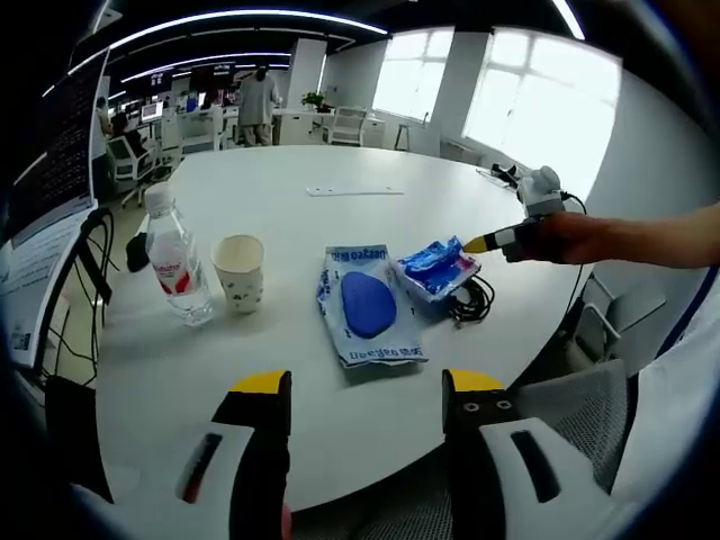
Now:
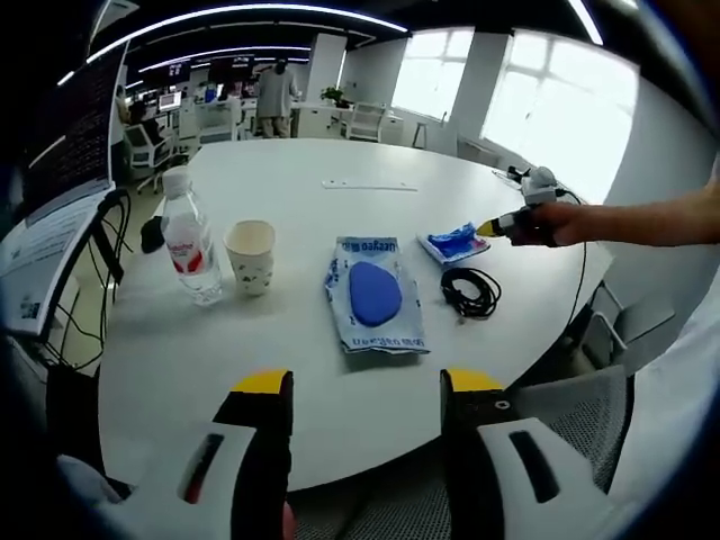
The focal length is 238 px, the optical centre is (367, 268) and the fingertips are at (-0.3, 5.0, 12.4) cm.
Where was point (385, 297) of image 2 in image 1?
[379, 307]
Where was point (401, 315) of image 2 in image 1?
[396, 324]
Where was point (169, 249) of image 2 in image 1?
[155, 269]
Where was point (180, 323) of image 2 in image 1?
[171, 345]
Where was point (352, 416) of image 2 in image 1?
[354, 430]
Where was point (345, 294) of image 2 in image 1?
[338, 306]
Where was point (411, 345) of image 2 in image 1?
[409, 354]
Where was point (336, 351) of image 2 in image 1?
[334, 366]
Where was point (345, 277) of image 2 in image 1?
[337, 288]
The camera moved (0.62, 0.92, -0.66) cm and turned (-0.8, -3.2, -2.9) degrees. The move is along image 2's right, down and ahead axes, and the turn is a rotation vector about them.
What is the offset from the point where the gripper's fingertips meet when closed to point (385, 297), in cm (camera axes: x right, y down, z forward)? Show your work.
Match in image 1: (379, 307)
Lens distortion: small
With the camera's turn undone = (379, 307) rotated by (0.8, 3.2, 2.9) degrees = (390, 305)
Disparity in y = 305 - 297 = 8 px, too small to triangulate
Depth ≈ 32.5 cm
Right of the camera = (x - centre x) * depth / focal length = (385 - 367) * 32.5 / 238 = 2.5 cm
Down from the camera = (y - centre y) * depth / focal length = (297 - 268) * 32.5 / 238 = 4.0 cm
From the fingertips = (right, down, depth) - fingertips = (2.5, 4.0, 32.5) - (-0.3, 5.0, 12.4) = (2.8, -1.0, 20.1) cm
Between the fingers? no
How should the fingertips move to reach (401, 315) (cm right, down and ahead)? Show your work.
Match in image 1: (396, 324)
Lens distortion: small
With the camera's turn undone = (396, 324) rotated by (0.8, 3.2, 2.9) degrees = (407, 323)
Disparity in y = 323 - 315 = 8 px, too small to triangulate
Depth ≈ 31.4 cm
Right of the camera ≈ 4.5 cm
Down from the camera ≈ 6.4 cm
From the fingertips = (right, down, depth) - fingertips = (4.5, 6.4, 31.4) - (-0.3, 5.0, 12.4) = (4.8, 1.4, 19.0) cm
Between the fingers? no
